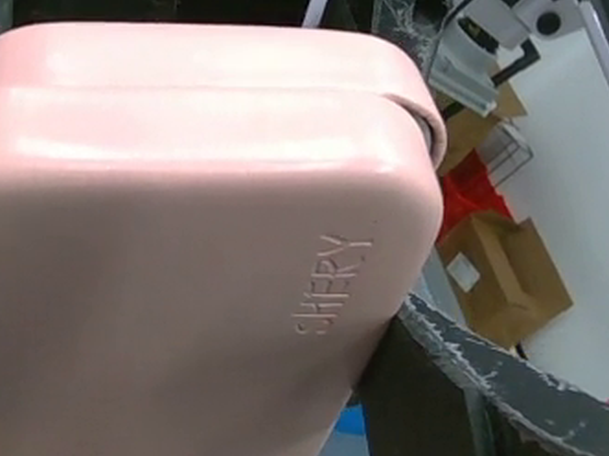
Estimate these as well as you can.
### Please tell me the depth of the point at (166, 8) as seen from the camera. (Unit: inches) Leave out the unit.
7.1

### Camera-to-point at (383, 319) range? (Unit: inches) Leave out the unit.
4.8

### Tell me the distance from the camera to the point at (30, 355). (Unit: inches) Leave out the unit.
4.4

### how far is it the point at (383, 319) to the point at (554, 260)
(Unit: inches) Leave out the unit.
108.0

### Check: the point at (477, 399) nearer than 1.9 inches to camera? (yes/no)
No.

